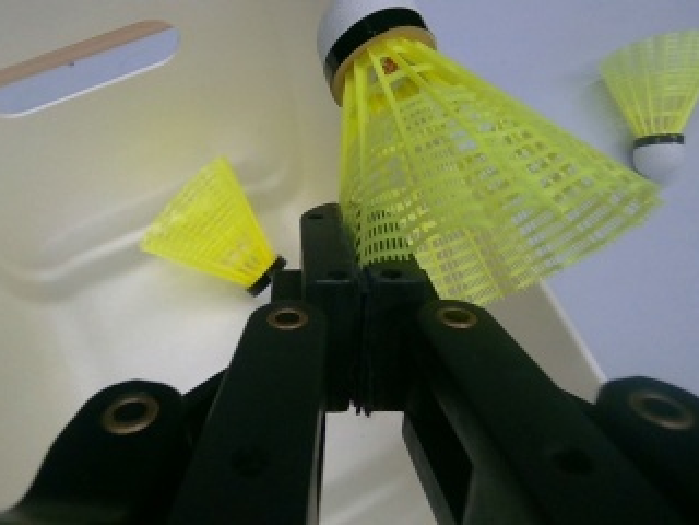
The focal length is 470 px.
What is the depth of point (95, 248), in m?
0.270
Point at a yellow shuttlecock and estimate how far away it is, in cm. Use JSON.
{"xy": [206, 235], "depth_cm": 24.0}
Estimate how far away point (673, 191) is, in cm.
31.6
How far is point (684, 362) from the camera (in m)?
0.279
